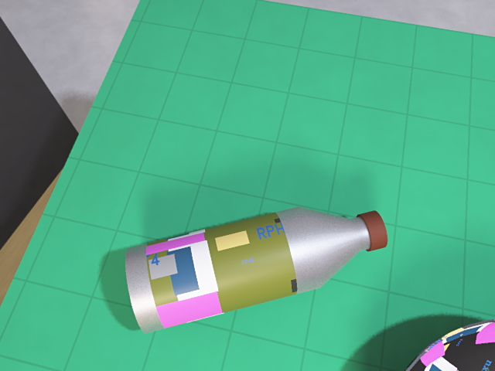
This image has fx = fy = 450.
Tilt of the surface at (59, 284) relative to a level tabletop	0 degrees
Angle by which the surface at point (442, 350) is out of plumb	35 degrees
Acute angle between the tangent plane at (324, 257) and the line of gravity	47 degrees
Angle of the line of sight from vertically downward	25 degrees
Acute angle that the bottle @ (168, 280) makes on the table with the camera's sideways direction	14 degrees
